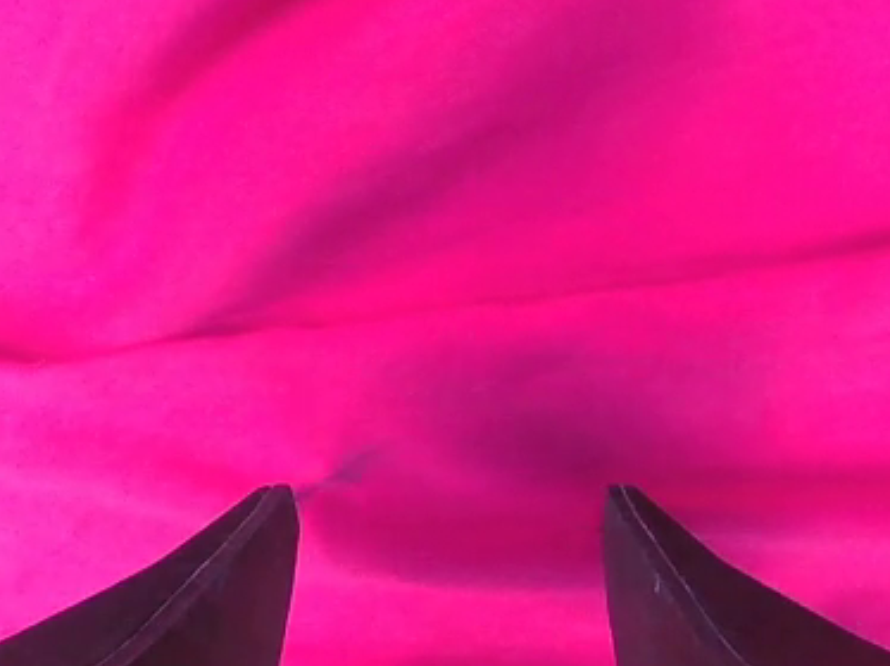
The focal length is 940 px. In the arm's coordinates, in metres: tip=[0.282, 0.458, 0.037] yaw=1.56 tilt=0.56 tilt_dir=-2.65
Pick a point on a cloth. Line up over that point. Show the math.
Cloth: at (441, 170)
Going straight down, the gripper lands at: (468, 471)
Offset right in the image: about -0.004 m
Offset up in the image: about 0.051 m
Image right, in the arm's axes = (cos(yaw), sin(yaw)) = (cos(1.56), sin(1.56)) = (0.011, 1.000)
Image up, in the arm's axes = (-sin(yaw), cos(yaw)) = (-1.000, 0.011)
Move = offset right * image right + offset up * image up = -0.004 * (0.011, 1.000) + 0.051 * (-1.000, 0.011) = (-0.051, -0.003) m
Target = tip + move = (0.282, 0.458) + (-0.051, -0.003) = (0.231, 0.455) m
Distance to move = sqrt((-0.051)^2 + (-0.003)^2) = 0.051 m
Lined up to begin with (within 0.02 m)? 0.051 >= 0.02, so no
